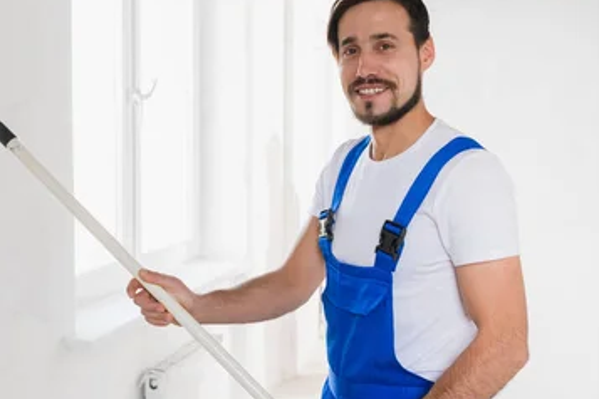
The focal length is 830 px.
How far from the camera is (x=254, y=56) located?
3553 mm

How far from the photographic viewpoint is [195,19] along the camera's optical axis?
3.36m

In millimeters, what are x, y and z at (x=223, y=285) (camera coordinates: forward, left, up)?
(3116, 285, -326)

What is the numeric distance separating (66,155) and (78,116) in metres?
0.48

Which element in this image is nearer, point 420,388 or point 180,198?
point 420,388

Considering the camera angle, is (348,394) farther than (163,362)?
No

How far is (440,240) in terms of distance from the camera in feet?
4.70

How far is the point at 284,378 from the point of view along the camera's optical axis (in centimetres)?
445

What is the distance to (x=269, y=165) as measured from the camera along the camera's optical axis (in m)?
4.06

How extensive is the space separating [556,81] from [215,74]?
1316 millimetres

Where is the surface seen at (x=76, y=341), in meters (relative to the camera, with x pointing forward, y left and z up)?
(2.00, 0.55, -0.35)

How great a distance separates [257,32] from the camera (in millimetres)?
3798

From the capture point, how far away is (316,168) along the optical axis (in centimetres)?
539

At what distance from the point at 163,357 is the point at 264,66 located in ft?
5.62

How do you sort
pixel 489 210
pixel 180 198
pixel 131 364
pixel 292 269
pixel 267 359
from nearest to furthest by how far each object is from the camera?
1. pixel 489 210
2. pixel 292 269
3. pixel 131 364
4. pixel 180 198
5. pixel 267 359

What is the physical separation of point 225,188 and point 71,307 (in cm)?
146

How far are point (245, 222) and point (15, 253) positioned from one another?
171cm

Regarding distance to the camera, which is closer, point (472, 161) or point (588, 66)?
point (472, 161)

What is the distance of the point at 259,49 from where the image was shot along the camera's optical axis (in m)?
3.83

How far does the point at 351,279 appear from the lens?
1509mm

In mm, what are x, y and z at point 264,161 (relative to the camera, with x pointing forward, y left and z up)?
(3903, 167, 178)

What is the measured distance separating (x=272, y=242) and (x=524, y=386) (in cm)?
158

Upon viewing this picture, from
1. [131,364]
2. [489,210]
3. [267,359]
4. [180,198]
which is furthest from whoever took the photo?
[267,359]
